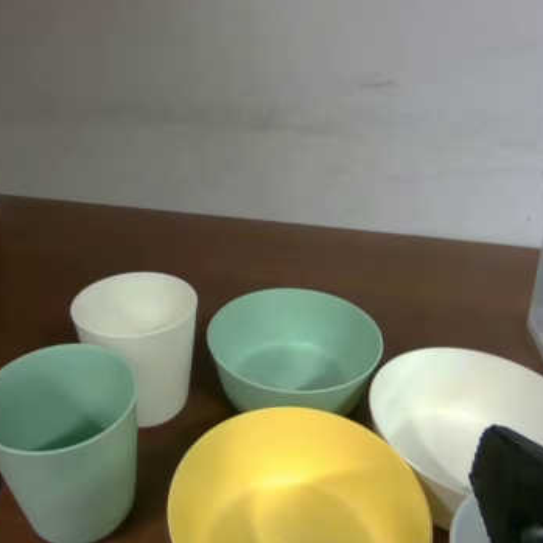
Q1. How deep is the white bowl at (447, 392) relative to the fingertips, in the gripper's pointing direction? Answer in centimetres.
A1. Estimated 20.2 centimetres.

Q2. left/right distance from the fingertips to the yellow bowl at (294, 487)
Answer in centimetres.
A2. From here, 3.2 centimetres to the right.

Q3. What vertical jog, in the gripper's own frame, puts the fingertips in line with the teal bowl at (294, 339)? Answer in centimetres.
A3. The TCP, moving up or down in the tool frame to center on the teal bowl at (294, 339), needs to go 15.2 centimetres down.

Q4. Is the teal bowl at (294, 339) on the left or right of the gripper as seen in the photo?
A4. Going by the photo, right.

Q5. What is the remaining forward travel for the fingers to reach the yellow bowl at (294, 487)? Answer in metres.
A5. About 0.135 metres.

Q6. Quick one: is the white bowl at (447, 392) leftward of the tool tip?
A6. no

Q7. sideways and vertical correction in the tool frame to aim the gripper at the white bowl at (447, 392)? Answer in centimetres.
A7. Go 14.1 centimetres to the right and 14.7 centimetres down.

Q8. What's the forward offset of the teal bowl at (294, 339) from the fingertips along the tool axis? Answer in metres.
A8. 0.275 metres from the fingertips.

